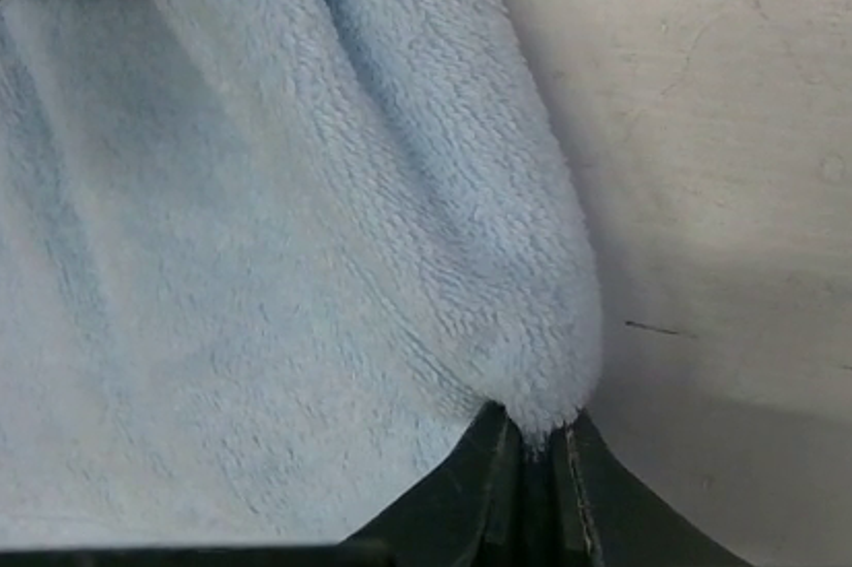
Only counting the approach direction, the blue towel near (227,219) is forward of the fingertip plane by 4.7 centimeters.
